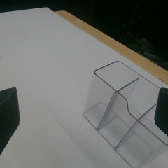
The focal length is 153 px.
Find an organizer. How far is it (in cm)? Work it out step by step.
Location: (122, 112)
Opposite edges: (93, 72), (165, 150)
Size in the image = √((165 − 93)² + (150 − 72)²) = 106 px
Physical size ≈ 12.6 cm
Depth = focal length × physical size ÷ size in the image = 153 × 12.6 ÷ 106 = 18.2 cm
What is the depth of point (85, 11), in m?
1.452
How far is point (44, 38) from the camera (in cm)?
47.8
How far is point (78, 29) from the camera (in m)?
0.555
